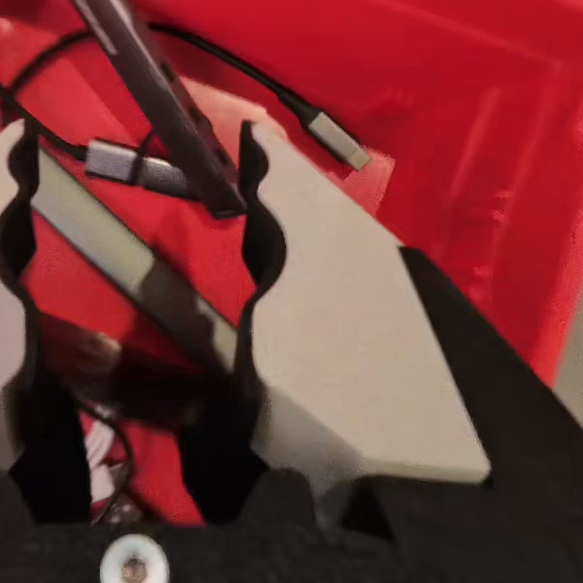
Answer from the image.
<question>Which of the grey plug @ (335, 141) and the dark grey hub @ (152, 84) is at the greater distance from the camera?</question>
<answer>It would be the grey plug.</answer>
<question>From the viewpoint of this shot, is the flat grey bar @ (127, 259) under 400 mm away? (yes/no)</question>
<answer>yes</answer>
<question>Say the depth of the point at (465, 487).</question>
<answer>The camera is 72 mm from the point at (465, 487).</answer>
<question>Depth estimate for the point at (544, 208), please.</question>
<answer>Roughly 168 mm.</answer>
